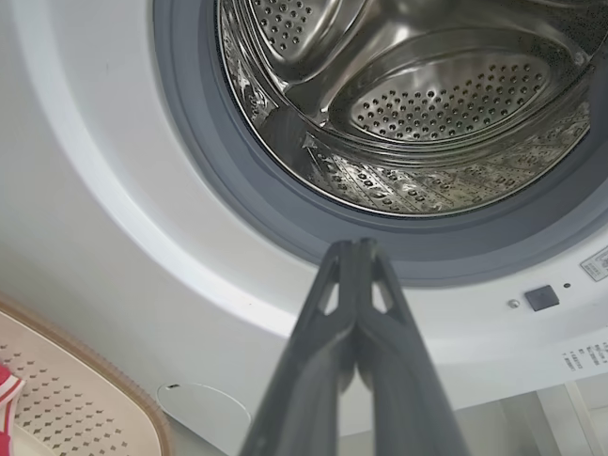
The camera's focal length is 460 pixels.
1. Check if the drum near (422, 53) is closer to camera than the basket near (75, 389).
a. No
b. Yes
a
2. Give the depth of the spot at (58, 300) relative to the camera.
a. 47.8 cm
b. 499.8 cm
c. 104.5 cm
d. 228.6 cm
a
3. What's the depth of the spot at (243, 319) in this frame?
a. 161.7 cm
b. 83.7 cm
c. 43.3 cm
c
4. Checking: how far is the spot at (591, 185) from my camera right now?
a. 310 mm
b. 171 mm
a
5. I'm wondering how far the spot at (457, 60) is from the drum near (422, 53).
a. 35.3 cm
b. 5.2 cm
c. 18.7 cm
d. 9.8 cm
b
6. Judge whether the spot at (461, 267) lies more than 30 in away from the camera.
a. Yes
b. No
b
